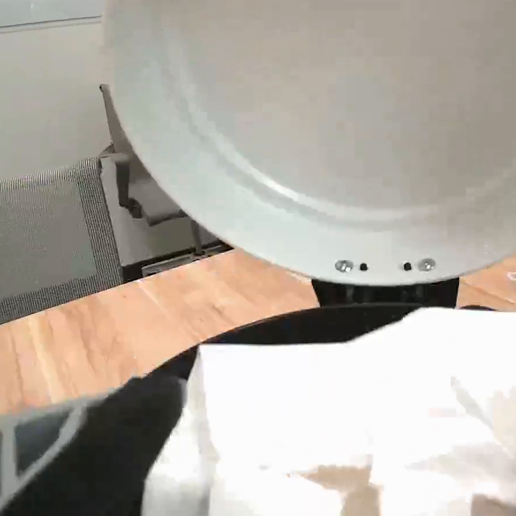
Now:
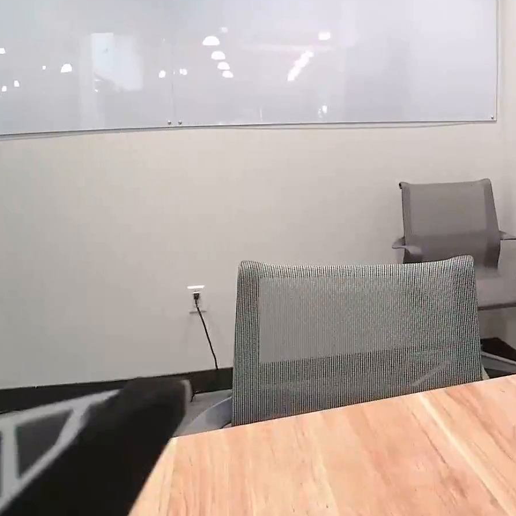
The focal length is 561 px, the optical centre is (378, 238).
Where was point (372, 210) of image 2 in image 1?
[79, 117]
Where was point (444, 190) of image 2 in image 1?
hidden
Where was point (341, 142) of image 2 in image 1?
[28, 47]
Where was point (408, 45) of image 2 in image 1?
out of view
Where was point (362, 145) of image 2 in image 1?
[54, 49]
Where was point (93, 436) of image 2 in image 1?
on the gripper
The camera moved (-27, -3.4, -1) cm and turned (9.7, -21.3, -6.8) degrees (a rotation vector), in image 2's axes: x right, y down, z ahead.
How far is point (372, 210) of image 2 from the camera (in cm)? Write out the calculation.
Match in image 1: (79, 117)
Lens distortion: too large to triangulate
Depth ≈ 253.9 cm
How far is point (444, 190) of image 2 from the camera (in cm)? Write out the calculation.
Match in image 1: hidden, so can't triangulate
Depth ≈ 251.0 cm
